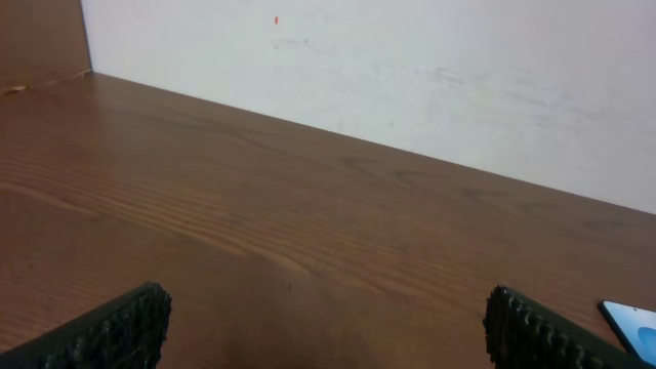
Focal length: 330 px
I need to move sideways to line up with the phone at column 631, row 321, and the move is 31.1 cm right.
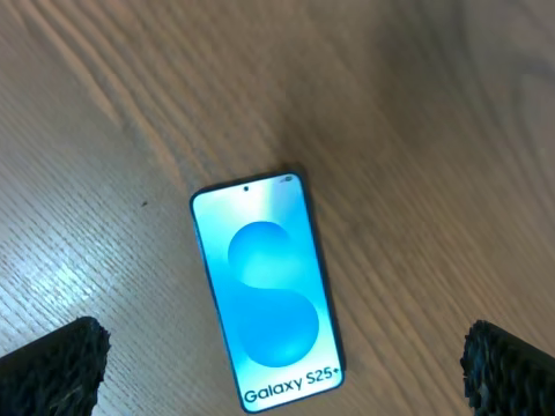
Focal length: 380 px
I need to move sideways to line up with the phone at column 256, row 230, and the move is 2.1 cm left.
